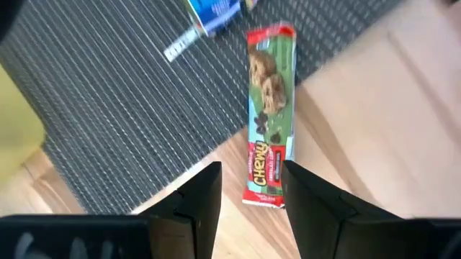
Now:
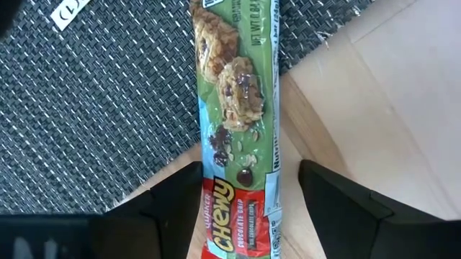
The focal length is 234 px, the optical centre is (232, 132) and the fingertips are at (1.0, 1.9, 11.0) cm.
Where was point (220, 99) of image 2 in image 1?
[262, 97]
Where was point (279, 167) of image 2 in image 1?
[295, 134]
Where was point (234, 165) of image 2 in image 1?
[269, 132]
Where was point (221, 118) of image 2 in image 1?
[262, 107]
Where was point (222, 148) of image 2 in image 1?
[262, 124]
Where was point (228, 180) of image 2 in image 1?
[265, 141]
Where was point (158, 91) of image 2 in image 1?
[225, 95]
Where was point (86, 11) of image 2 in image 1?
[186, 51]
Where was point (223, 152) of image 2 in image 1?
[262, 126]
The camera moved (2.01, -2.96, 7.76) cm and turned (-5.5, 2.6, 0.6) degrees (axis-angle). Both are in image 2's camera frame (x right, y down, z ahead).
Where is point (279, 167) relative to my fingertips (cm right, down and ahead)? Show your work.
Same point in image 1: (295, 134)
Lens distortion: small
With the camera's turn undone = (295, 134) rotated by (5.5, -2.6, -0.6) degrees = (284, 111)
Shift in y = 111 - 167 = -56 px
Pixels from centre = 111 - 132 = -21 px
Depth = (focal length * move down - pixels from centre * move ahead) / shift = (234 * (-2.96) - (-21) * 7.76) / (-56) = (-692.64 - (-162.96)) / (-56) = -529.68 / (-56) = 9.5 cm
Right of the camera = (x - centre x) * depth / focal length = (279 - 232) * 9.5 / 234 = 1.9 cm
Down from the camera = (y - centre y) * depth / focal length = (167 - 132) * 9.5 / 234 = 1.4 cm
From the fingertips = (right, down, depth) - fingertips = (1.9, 1.4, 9.5) - (1.0, 1.9, 11.0) = (0.9, -0.5, -1.5) cm
Is that point where the fingertips would close? yes
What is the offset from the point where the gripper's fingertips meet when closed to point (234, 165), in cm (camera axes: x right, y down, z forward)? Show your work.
Same point in image 1: (269, 132)
Lens distortion: small
With the camera's turn undone = (269, 132) rotated by (5.5, -2.6, -0.6) degrees = (258, 109)
Shift in y = 109 - 165 = -56 px
Pixels from centre = 109 - 132 = -23 px
Depth = (focal length * move down - pixels from centre * move ahead) / shift = (234 * (-2.96) - (-23) * 7.76) / (-56) = (-692.64 - (-178.48)) / (-56) = -514.16 / (-56) = 9.2 cm
Right of the camera = (x - centre x) * depth / focal length = (234 - 232) * 9.2 / 234 = 0.1 cm
Down from the camera = (y - centre y) * depth / focal length = (165 - 132) * 9.2 / 234 = 1.3 cm
From the fingertips = (right, down, depth) - fingertips = (0.1, 1.3, 9.2) - (1.0, 1.9, 11.0) = (-0.9, -0.6, -1.8) cm
Is that point where the fingertips would close? maybe
